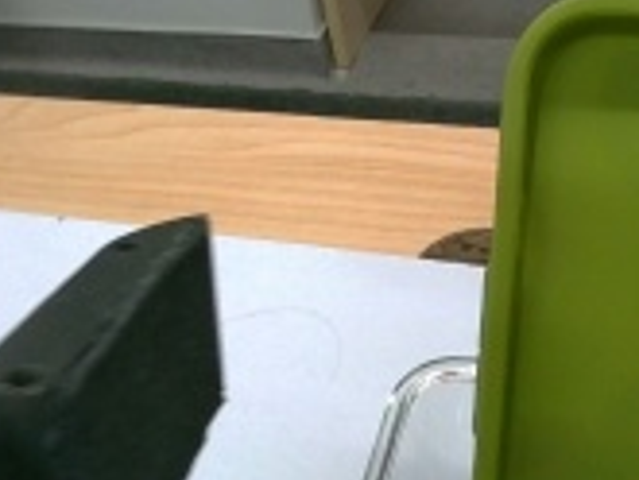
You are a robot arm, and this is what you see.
The image puts the spot at (x=505, y=183) at a depth of 0.4 feet.
The spot at (x=478, y=52) sits 4.9 feet from the camera.
The z-distance from the camera to the spot at (x=249, y=218) is 1.1 feet.
